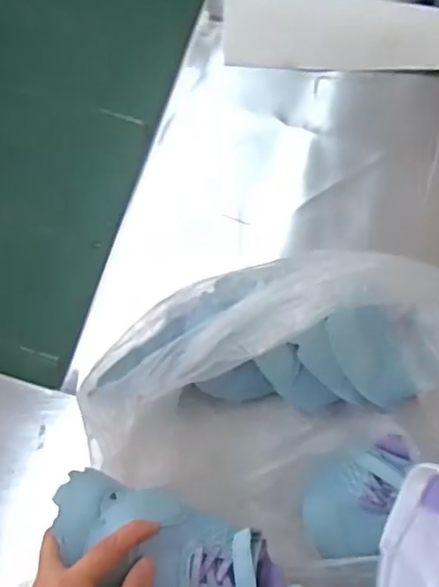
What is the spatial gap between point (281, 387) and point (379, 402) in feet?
0.309

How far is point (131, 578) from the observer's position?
0.373 metres

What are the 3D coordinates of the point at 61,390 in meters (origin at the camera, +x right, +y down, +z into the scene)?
(-0.168, 0.114, 0.660)

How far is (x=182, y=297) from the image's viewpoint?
527 mm

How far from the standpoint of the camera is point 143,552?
1.305 feet

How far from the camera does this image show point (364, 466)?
0.529 meters

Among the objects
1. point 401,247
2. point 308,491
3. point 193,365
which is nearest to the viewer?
point 193,365

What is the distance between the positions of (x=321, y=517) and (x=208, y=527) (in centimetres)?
13.7

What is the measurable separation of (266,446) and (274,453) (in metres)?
0.011

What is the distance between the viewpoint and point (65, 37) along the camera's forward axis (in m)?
0.825

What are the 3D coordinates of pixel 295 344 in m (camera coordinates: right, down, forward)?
(0.070, 0.049, 0.517)

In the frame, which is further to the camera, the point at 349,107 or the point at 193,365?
the point at 349,107

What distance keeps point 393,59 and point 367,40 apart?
3.5cm

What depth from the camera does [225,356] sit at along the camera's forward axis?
463 mm

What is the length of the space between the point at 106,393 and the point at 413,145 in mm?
439

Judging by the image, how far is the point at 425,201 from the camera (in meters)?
0.661

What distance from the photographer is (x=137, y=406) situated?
19.55 inches

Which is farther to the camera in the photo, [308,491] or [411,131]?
[411,131]

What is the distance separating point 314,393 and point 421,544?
200 mm

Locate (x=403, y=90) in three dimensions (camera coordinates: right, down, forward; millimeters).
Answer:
(216, -223, 705)

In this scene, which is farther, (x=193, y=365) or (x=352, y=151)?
(x=352, y=151)

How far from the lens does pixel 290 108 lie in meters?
0.730

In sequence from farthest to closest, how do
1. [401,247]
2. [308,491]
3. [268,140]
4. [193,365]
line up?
1. [268,140]
2. [401,247]
3. [308,491]
4. [193,365]
